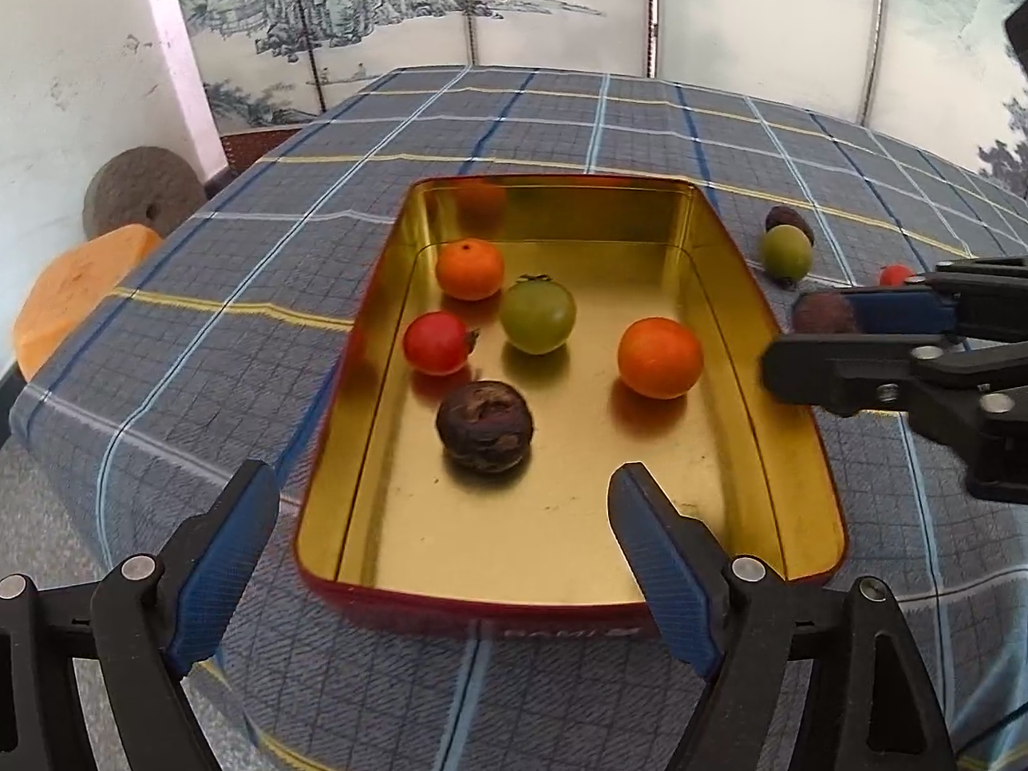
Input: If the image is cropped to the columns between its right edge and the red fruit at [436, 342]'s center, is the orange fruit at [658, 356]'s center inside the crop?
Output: yes
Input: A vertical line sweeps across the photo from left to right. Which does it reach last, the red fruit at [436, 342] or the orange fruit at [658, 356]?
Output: the orange fruit
